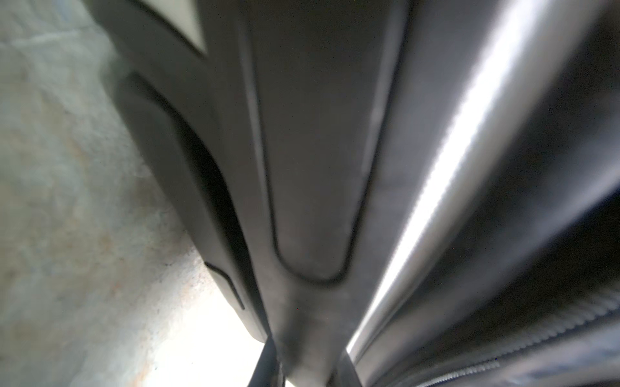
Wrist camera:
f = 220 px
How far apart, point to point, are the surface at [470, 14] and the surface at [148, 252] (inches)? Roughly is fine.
Just about 4 in.
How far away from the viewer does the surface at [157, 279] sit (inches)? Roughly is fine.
It's 3 in away.
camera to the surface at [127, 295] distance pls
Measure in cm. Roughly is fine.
7 cm, roughly.
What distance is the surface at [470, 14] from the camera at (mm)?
I'd say 27 mm.
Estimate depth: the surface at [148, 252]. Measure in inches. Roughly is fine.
Depth: 3 in.
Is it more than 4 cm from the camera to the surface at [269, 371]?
yes
